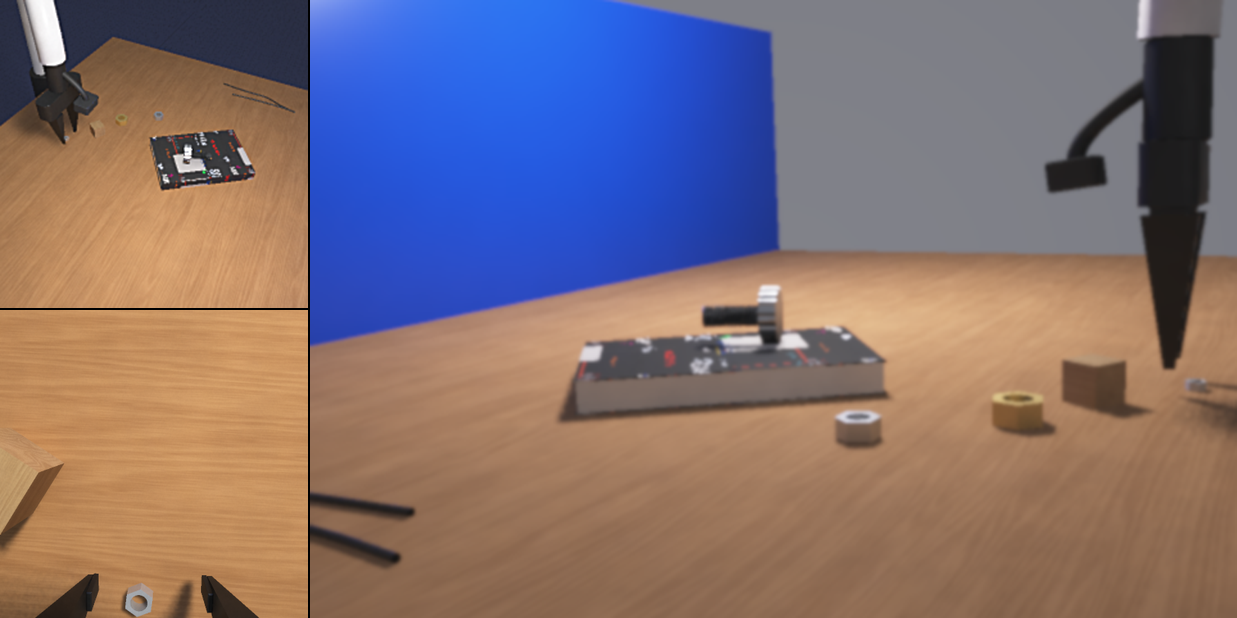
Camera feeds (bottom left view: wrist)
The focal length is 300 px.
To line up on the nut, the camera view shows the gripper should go down.
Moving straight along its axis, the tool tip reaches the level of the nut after 1.5cm.
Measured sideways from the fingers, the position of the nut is 0.7cm left.
